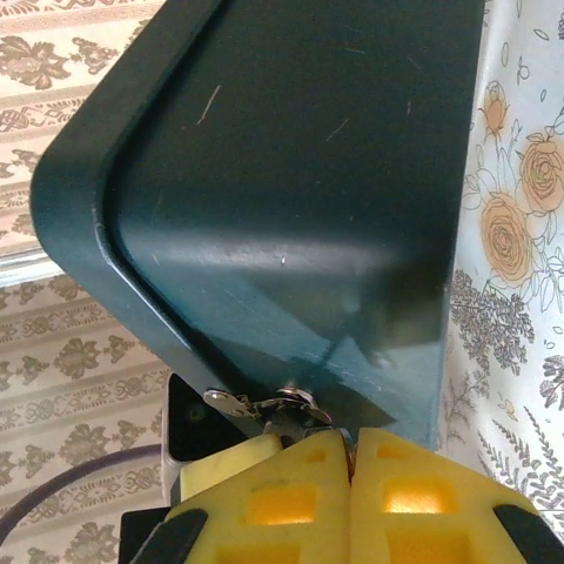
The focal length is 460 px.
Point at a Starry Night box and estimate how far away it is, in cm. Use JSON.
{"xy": [282, 176], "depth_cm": 7.7}
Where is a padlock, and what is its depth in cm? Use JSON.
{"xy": [273, 405], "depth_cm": 13.5}
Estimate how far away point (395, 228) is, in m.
0.071
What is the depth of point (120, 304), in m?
0.094
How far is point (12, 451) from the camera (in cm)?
68.6
